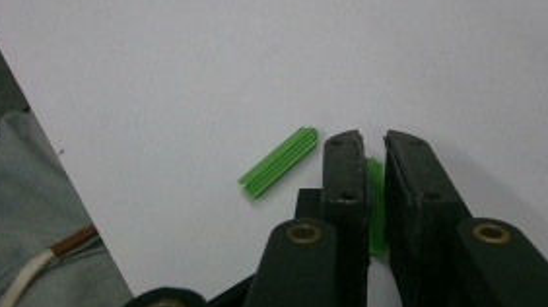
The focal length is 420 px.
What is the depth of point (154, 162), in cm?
12.3
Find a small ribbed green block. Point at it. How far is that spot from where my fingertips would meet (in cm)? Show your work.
Where the fingertips would meet: pixel (370, 164), depth ≈ 11.2 cm
Small ribbed green block: pixel (284, 156), depth ≈ 11.5 cm
Forward = object depth - fingertip depth = 11.5 - 11.2 = 0.3 cm
Right of the fingertips ≈ -2.3 cm
Down from the fingertips ≈ -0.2 cm
Distance = √(forward² + right² + down²) = √(0.3² + (-2.3)² + (-0.2)²) = 2.3 cm
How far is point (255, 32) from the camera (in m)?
0.140
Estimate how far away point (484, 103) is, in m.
0.120
